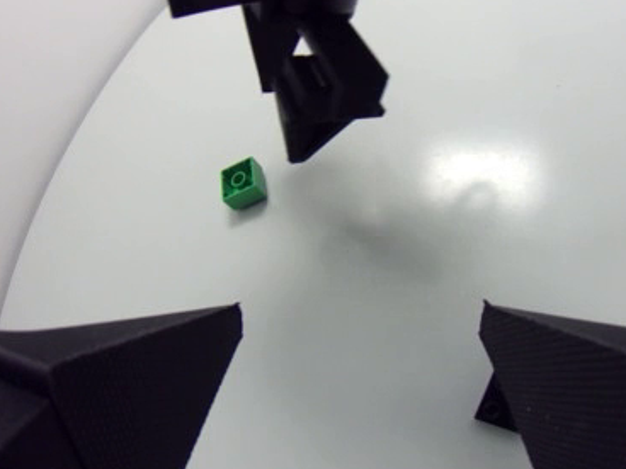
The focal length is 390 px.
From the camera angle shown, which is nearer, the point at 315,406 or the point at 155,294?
the point at 315,406

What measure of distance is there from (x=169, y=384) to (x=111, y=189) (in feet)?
1.370

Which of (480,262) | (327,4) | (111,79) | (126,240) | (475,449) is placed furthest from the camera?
(111,79)

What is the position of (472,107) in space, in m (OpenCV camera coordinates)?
(0.123, -0.099, 0.272)

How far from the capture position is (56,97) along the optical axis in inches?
19.98

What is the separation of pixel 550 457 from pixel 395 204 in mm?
214

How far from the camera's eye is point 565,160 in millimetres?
225

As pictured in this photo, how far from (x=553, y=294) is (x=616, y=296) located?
43mm

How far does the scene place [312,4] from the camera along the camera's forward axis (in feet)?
0.521

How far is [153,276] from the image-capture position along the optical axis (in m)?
0.334

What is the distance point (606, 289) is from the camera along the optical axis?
7.25 inches

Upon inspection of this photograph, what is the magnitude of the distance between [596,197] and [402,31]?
0.799ft

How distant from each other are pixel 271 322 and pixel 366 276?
75mm

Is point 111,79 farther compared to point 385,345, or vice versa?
point 111,79

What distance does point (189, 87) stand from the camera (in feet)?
1.433

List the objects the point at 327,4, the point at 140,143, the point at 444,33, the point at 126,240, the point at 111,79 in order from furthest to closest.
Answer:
1. the point at 111,79
2. the point at 140,143
3. the point at 126,240
4. the point at 444,33
5. the point at 327,4

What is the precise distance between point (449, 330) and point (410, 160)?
0.417ft

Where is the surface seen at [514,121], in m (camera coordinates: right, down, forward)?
(0.150, -0.084, 0.253)

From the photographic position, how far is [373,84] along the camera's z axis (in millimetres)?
143

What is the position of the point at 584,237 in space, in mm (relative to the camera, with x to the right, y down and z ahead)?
(171, 4, 202)

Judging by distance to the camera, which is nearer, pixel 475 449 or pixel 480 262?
pixel 475 449

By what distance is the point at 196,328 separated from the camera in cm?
8.5

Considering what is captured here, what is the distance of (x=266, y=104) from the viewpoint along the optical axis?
363mm
